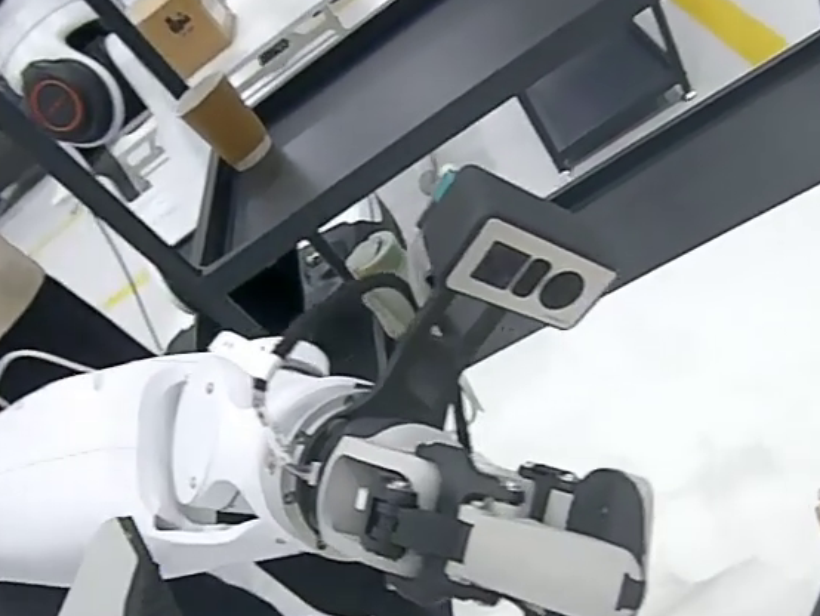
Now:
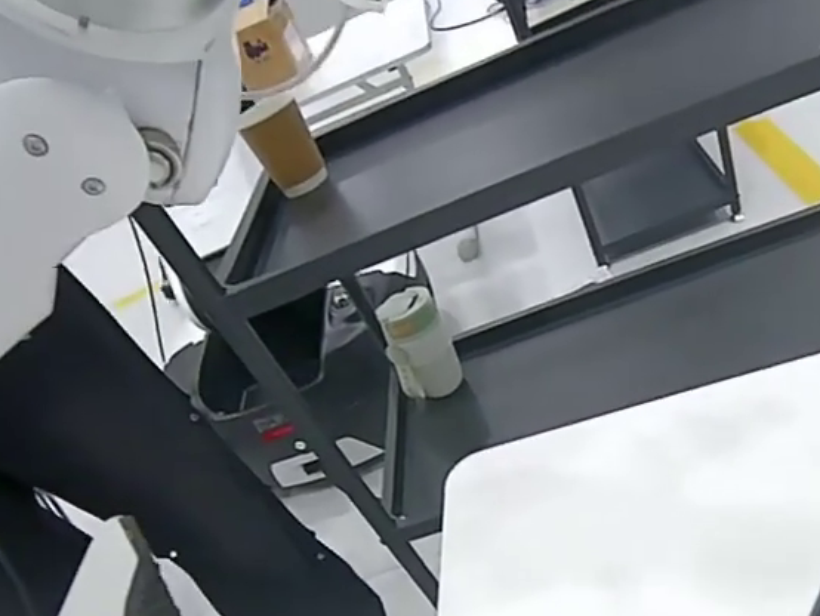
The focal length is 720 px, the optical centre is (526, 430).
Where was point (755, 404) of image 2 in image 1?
[701, 277]
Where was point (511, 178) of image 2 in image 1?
[440, 109]
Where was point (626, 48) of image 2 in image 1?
out of view
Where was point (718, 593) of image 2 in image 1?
[687, 447]
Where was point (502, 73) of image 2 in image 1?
out of view
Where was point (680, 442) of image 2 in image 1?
[638, 323]
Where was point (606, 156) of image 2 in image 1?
[524, 69]
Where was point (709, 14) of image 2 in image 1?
out of view
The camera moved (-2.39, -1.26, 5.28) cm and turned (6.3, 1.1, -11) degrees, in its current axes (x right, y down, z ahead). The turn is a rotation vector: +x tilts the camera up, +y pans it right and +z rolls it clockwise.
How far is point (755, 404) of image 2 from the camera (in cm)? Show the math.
Same point in image 1: (701, 277)
Lens distortion: small
With the camera's turn undone = (701, 277) rotated by (-6.3, -1.1, 11) degrees = (702, 392)
Disparity in x = 702 - 755 = -53 px
Pixels from centre = 702 - 526 = 176 px
Depth = (focal length · move right - pixels from centre · move ahead) / disparity = (720 · (-2.39) - 176 · 5.28) / (-53) = (-1720.8 - 929.28) / (-53) = -2650.08 / (-53) = 50.0 cm
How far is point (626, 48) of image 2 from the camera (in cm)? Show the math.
Same point in image 1: out of view, so can't triangulate
Estimated depth ≈ 68.5 cm
